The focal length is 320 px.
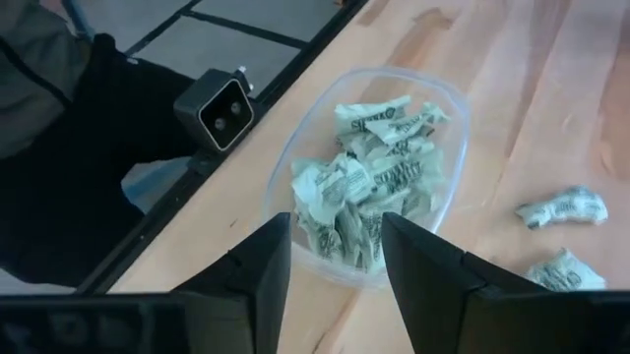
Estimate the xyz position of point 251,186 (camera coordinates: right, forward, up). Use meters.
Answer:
(-0.045, 0.239, -0.008)

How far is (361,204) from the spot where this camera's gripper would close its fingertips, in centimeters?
6.3

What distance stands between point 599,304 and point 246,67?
66.33 inches

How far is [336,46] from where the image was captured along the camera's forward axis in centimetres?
31.8

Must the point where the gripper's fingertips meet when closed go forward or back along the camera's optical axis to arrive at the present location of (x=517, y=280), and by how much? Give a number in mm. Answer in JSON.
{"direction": "back", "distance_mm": 49}

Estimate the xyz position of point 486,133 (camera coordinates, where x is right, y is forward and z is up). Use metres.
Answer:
(0.131, 0.240, 0.032)

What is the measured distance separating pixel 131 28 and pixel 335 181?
2.28 m

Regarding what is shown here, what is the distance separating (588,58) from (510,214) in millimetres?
178

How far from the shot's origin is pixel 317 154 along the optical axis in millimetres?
247

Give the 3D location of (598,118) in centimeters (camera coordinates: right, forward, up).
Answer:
(21.3, 23.6, 4.3)

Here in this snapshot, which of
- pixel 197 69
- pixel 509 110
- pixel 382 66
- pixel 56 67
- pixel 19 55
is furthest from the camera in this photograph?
pixel 197 69

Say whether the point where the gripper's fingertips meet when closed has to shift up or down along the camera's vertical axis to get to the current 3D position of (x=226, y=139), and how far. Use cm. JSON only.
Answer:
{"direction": "up", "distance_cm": 4.6}

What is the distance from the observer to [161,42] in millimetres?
1803

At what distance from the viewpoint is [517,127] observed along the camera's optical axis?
24.0cm

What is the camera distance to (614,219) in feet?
0.64

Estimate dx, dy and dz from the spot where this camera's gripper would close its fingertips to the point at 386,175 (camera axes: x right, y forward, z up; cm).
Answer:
(3.1, 7.0, 1.9)

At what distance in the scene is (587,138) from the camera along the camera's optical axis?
22.7 centimetres

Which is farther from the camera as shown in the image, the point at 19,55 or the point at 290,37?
the point at 290,37

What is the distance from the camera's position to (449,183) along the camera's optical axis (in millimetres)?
218

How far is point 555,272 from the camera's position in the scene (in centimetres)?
17.5

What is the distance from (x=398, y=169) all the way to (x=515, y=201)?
9.1 cm

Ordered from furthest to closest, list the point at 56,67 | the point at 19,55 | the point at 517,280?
the point at 56,67, the point at 19,55, the point at 517,280

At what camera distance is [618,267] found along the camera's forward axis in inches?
7.06

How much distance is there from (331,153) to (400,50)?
0.447 feet

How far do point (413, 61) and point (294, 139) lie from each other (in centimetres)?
13.5

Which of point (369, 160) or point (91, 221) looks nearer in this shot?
point (369, 160)

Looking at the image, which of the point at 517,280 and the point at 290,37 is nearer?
the point at 517,280
